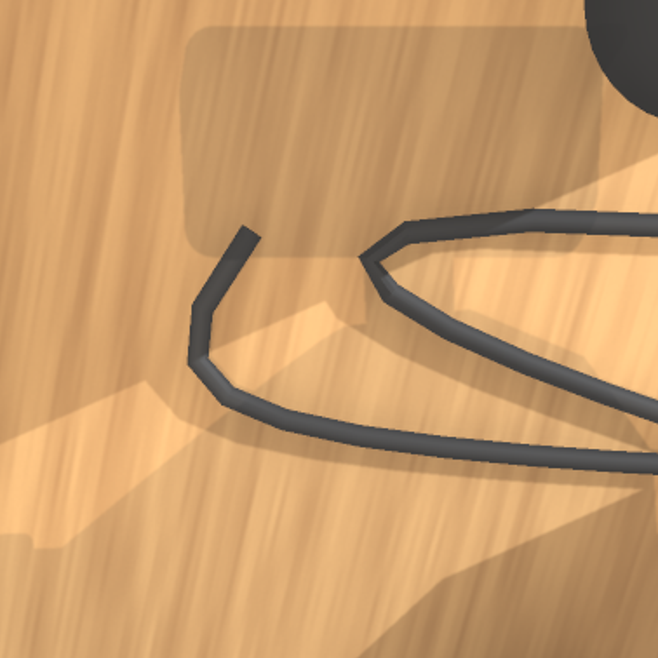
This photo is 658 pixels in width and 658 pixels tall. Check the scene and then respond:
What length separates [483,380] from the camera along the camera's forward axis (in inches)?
5.28

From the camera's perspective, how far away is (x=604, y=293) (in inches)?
5.22

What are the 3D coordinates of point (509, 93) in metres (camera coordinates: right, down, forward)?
(0.030, -0.039, 0.129)

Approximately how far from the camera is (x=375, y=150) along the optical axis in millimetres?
130

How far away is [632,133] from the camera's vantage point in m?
0.130

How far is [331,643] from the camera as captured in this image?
140 millimetres

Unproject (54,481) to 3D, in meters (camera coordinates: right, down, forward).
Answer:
(-0.049, 0.027, 0.136)

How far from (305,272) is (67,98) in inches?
1.90

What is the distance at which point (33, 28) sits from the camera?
0.127 metres

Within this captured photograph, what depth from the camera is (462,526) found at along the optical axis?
0.450ft

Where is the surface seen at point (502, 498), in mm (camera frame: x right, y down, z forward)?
(31, 31, 137)

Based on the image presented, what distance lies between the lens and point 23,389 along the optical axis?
0.439 feet

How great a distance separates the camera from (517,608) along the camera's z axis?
0.456 ft

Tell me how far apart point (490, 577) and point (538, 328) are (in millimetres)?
47
